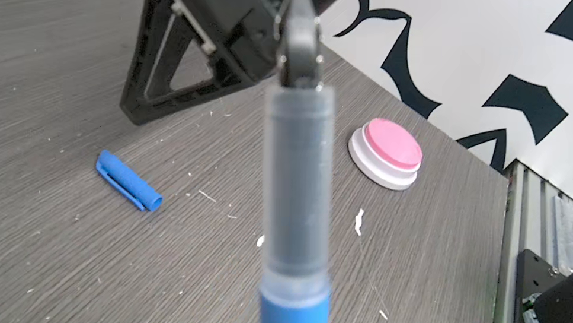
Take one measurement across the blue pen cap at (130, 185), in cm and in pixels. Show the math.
True size: about 5.8 cm
Edges: (98, 158), (157, 208)
Size in pixels = sqrt((157 - 98)^2 + (208 - 158)^2) = 77 px
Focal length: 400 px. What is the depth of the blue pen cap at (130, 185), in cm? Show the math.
Depth = focal length * true size / size in pixels = 400 * 5.8 / 77 = 30.1 cm
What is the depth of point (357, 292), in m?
0.329
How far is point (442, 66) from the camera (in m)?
0.621
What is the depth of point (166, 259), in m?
0.279
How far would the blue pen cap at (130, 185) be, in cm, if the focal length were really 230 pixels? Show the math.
Depth = focal length * true size / size in pixels = 230 * 5.8 / 77 = 17.3 cm
